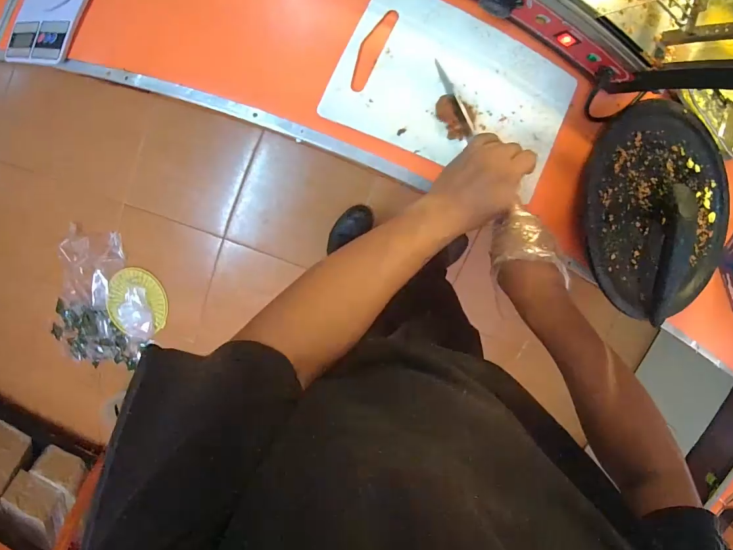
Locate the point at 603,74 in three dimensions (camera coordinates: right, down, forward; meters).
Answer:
(0.297, -0.275, 0.414)

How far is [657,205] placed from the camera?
496mm

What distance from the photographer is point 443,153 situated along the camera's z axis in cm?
48.1

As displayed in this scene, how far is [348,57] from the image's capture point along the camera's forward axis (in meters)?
0.436

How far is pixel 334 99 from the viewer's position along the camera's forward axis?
1.463 feet

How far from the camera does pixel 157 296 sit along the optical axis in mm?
1287

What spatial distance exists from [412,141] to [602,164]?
0.854 ft

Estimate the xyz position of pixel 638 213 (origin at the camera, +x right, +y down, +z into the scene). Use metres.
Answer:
(0.401, -0.105, 0.501)

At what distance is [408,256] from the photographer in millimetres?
380

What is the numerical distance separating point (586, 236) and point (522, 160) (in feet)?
0.526

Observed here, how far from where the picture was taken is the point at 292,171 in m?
1.232

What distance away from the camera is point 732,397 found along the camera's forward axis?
3.056 ft

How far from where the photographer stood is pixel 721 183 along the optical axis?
0.482m

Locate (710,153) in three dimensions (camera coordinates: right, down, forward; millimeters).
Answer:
(565, -231, 472)
